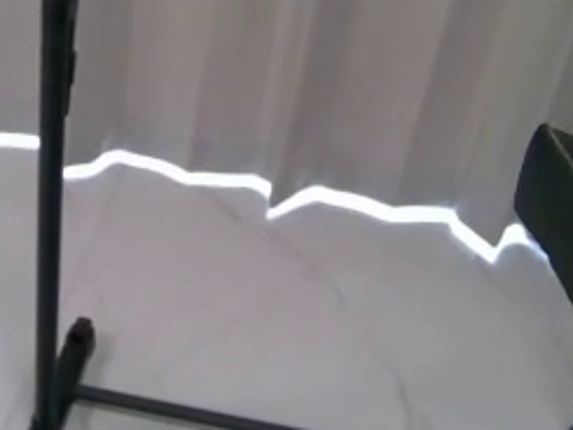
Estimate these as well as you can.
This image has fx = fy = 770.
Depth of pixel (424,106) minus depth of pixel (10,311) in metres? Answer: 0.40
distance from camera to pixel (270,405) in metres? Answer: 1.08
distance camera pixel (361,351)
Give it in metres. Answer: 1.22
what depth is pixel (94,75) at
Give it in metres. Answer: 1.45
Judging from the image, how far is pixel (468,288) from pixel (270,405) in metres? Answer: 0.50
